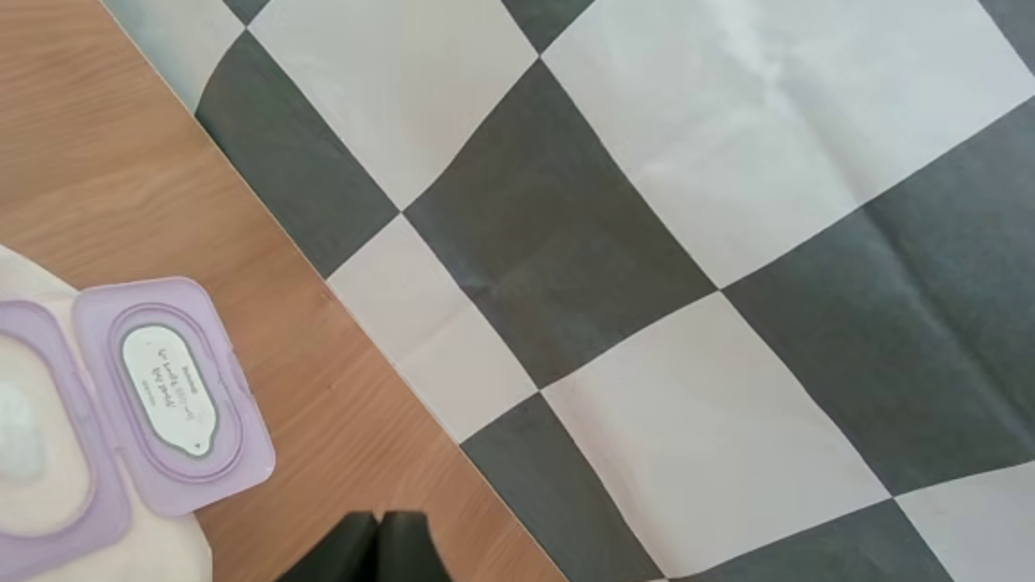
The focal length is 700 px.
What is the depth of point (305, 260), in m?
0.509
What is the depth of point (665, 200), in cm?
36.7
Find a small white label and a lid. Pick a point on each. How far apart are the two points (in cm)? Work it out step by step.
Small white label: pixel (164, 377), depth: about 32.4 cm
Lid: pixel (189, 431), depth: about 32.2 cm
Offset in the image plane: about 2.8 cm
Depth offset = 32.4 - 32.2 = 0.2 cm
Distance = sqrt(offset in the image plane^2 + depth offset^2) = sqrt(2.8^2 + 0.2^2) = 2.8 cm
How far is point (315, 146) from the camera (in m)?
0.478
